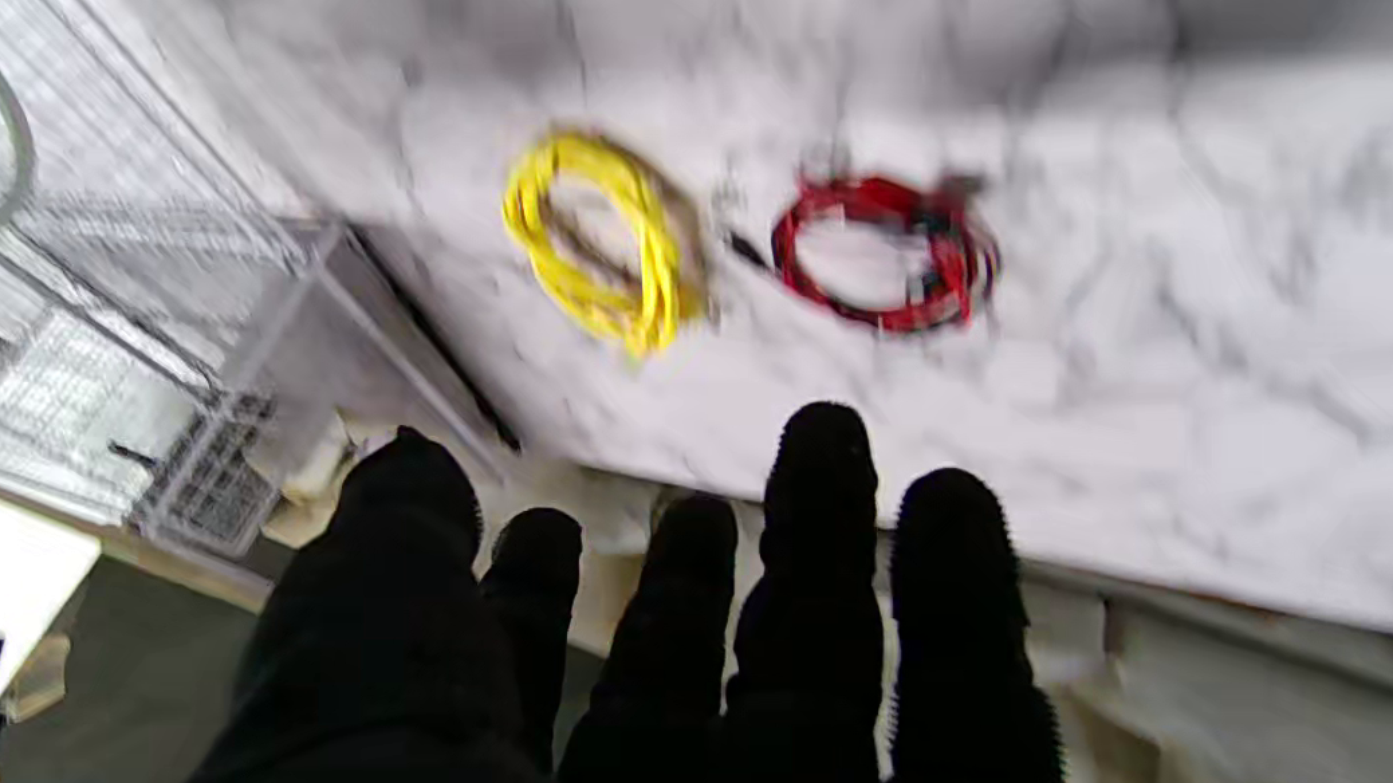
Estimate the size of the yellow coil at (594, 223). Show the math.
Physical size ≈ 9.5 cm
Edges: (545, 138), (665, 346)
Size in the image = sqrt((665 - 545)^2 + (346 - 138)^2) = 240 px
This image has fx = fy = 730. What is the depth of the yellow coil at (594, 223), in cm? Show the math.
Distance from the camera = focal length * physical size / size in the image = 730 * 9.5 / 240 = 28.9 cm
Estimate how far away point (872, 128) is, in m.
0.218
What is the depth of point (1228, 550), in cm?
35.6
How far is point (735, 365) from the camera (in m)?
0.365
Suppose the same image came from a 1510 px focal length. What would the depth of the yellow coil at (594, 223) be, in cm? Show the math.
Distance from the camera = focal length * physical size / size in the image = 1510 * 9.5 / 240 = 59.8 cm
